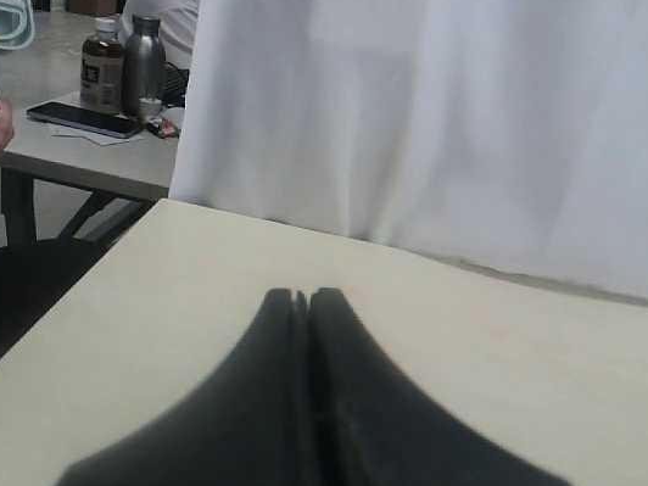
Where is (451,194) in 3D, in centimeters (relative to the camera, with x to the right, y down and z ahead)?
(13.8, -5.3, 65.3)

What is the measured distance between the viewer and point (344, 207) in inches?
26.23

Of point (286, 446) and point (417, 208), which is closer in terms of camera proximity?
point (286, 446)

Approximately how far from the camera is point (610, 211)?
2.125 ft

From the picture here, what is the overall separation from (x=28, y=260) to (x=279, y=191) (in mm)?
266

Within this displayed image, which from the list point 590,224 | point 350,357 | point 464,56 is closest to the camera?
point 350,357

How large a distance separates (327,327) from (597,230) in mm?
632

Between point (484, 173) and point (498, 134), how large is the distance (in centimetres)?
4.4

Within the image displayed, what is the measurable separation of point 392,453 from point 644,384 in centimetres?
56.4

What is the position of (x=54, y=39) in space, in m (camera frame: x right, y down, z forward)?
(-1.300, -0.980, 2.826)

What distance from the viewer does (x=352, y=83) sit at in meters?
0.603

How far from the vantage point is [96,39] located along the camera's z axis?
2.772 ft

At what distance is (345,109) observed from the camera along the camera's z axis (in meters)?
0.613

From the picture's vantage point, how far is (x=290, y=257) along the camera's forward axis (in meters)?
0.625

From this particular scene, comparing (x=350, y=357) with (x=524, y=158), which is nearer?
(x=350, y=357)

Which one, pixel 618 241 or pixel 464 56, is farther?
pixel 618 241

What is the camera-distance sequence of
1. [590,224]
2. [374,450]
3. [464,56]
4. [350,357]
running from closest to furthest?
[374,450]
[350,357]
[464,56]
[590,224]

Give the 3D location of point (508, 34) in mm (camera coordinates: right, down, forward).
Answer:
(180, -203, 579)

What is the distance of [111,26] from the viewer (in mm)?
862

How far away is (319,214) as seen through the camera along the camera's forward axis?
676mm

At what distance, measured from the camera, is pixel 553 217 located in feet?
2.145

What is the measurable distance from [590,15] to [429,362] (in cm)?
36.3

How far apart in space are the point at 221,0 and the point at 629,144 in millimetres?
437
